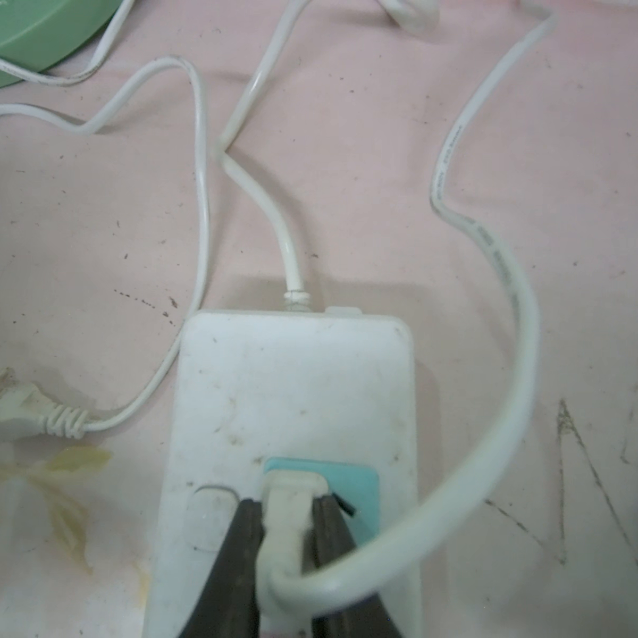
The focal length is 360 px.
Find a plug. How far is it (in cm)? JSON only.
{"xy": [2, 410], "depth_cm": 14.4}
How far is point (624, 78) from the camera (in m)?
0.16
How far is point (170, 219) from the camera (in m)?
0.17
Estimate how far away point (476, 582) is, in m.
0.12
